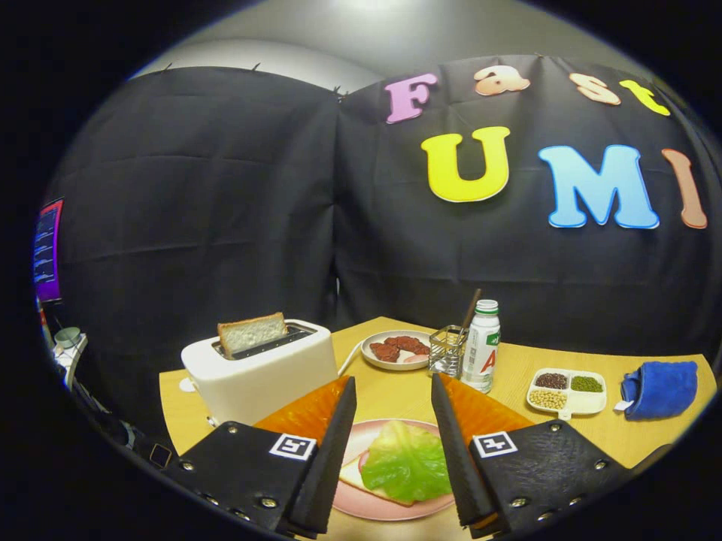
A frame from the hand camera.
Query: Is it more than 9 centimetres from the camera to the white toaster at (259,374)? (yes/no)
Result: yes
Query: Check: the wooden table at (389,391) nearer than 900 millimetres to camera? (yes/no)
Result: yes
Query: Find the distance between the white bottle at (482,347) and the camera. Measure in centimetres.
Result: 32.5 centimetres
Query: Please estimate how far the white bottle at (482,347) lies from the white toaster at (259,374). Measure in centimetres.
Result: 31.7 centimetres
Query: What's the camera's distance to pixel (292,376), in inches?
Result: 10.2 inches
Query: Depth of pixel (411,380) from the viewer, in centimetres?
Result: 41.6 centimetres
